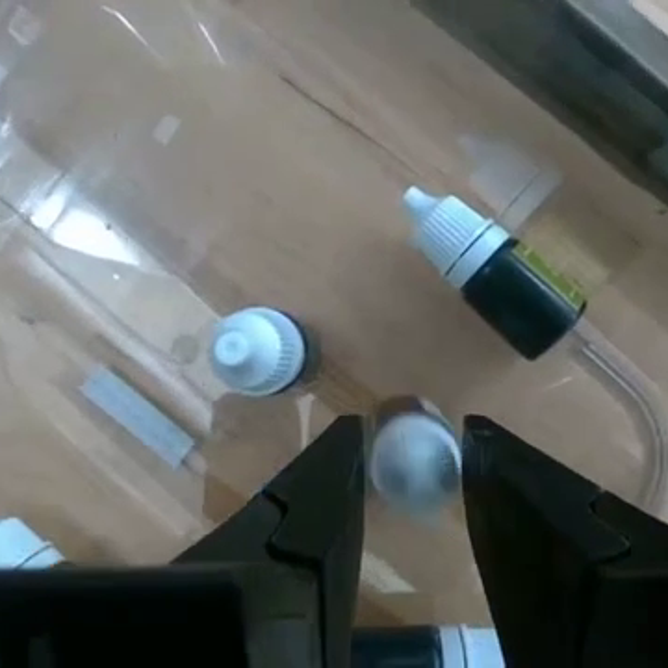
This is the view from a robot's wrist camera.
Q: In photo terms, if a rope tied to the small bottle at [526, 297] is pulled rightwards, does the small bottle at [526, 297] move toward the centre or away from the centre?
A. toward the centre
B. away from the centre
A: B
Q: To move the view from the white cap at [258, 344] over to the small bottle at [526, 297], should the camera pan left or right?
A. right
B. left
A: A
